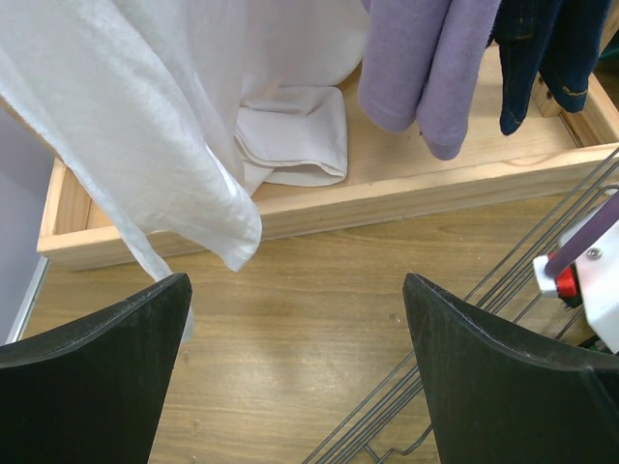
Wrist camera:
(1) Need depth of pixel (194, 146) from the camera. (in centimeters)
Solution: 16.9
(2) Which of pixel (307, 130) and pixel (194, 448) is the camera farther from?
Solution: pixel (307, 130)
(3) How far apart, point to point, are pixel (469, 237) and pixel (135, 420) in centimeters?
Solution: 34.0
(4) Tell me how far into the scene pixel (44, 194) sits, measured from the camera. (in centimeters)
Solution: 44.6
(5) Are the camera and pixel (135, 420) more than 5.2cm apart? Write 1 for yes and 0 for no.
Solution: 1
(6) How far is pixel (469, 237) from where the picture was taken in centimeters?
Solution: 37.2
